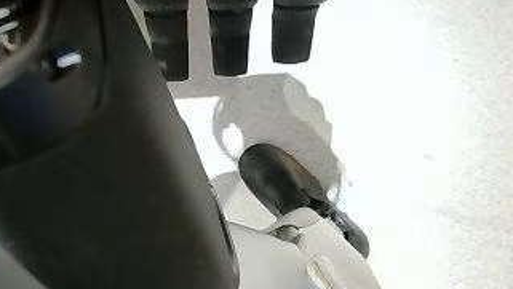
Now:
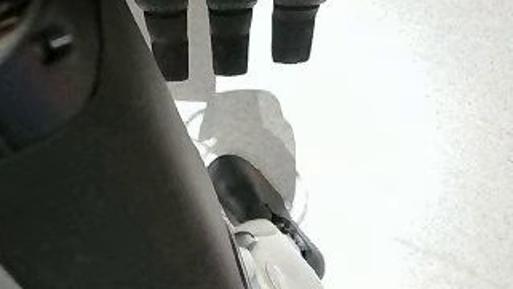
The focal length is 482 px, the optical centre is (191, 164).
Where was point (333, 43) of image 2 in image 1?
[351, 19]
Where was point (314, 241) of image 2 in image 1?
[353, 220]
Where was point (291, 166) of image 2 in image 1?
[323, 149]
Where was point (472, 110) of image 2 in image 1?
[504, 69]
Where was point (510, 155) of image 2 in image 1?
out of view
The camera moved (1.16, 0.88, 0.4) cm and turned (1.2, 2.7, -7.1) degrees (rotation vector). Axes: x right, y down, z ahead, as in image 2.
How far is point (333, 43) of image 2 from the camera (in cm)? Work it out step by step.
In image 1: (351, 19)
Lens distortion: small
Corrected for the turn = (351, 19) rotated by (-1.2, -2.7, 7.1) degrees = (341, 51)
Shift in x = 341 - 333 = 8 px, too small to triangulate
Depth ≈ 61.8 cm
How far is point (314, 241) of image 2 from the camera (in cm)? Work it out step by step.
In image 1: (353, 220)
Lens distortion: small
Corrected for the turn = (353, 220) rotated by (-1.2, -2.7, 7.1) degrees = (320, 247)
Shift in x = 320 - 314 = 6 px, too small to triangulate
Depth ≈ 62.5 cm
